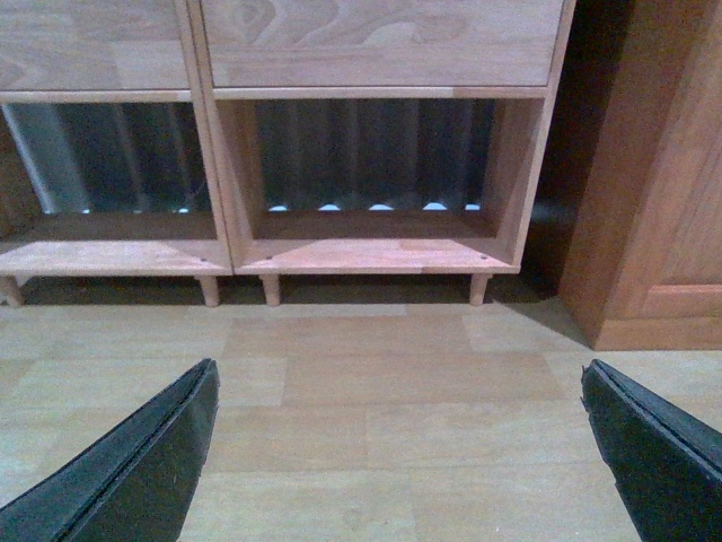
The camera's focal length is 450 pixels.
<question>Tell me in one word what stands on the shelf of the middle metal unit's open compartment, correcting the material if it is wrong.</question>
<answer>Wooden</answer>
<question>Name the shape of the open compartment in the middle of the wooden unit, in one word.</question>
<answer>Rectangular</answer>
<question>Between point (467, 436) and the closed wooden cabinet near (654, 169), what's the distance (inches)?</question>
<answer>20.4</answer>
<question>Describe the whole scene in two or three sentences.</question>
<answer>Light wooden units with open lower compartments and short legs stand on a pale wood-look floor, with dark curtain-like material visible behind them. A darker, reddish-brown wooden piece of furniture stands on the right. Two dark gripper fingers reach in from the lower left and lower right, with nothing between them but floor.</answer>
